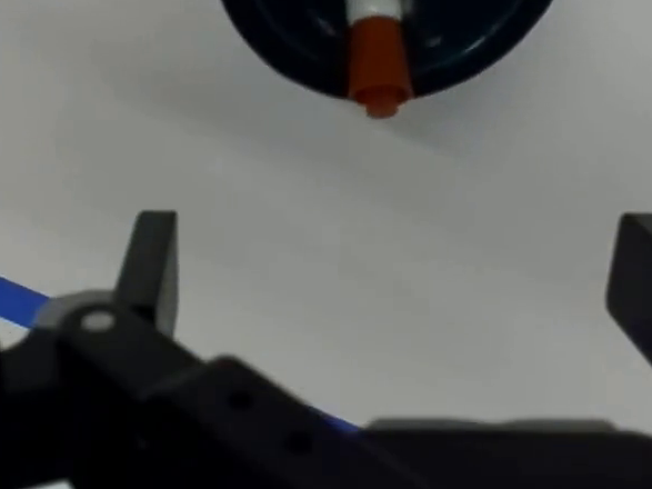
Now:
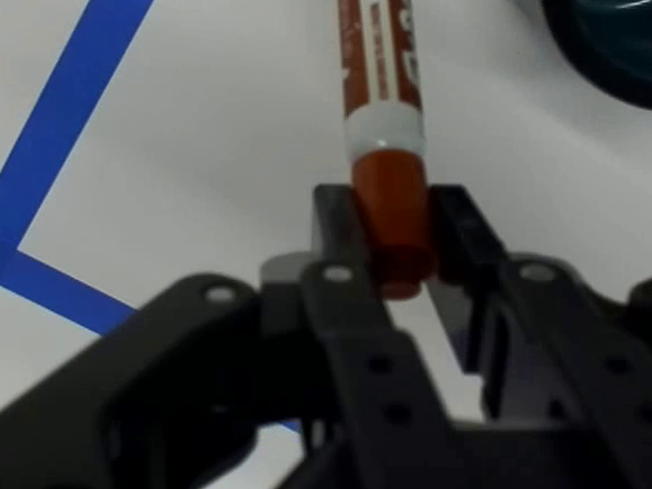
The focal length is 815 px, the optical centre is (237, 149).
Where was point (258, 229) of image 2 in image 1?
[30, 154]
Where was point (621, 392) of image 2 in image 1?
on the gripper
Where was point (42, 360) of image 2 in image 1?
out of view
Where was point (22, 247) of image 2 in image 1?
out of view
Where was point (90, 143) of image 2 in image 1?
out of view
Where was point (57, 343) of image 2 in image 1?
out of view
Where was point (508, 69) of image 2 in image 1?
out of view
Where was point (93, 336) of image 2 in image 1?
out of view
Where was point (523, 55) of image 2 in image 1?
out of view
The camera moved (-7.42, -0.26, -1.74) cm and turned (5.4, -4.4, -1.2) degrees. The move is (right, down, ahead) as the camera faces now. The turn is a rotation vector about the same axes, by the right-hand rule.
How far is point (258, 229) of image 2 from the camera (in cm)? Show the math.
Same point in image 1: (30, 154)
Lens distortion: small
With the camera's turn undone = (30, 154) rotated by (-5.4, 4.4, 1.2) degrees = (94, 227)
Shift in x = 94 - 258 = -164 px
Pixels from centre = 94 - 237 = -143 px
Depth = (focal length × move right - pixels from centre × move ahead) / shift = (815 × (-7.42) - (-143) × (-1.74)) / (-164) = (-6047.3 - 248.82) / (-164) = -6296.12 / (-164) = 38.4 cm
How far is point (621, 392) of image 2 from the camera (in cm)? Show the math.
Same point in image 1: it moves with the camera, so can't triangulate
Depth ≈ 9.2 cm
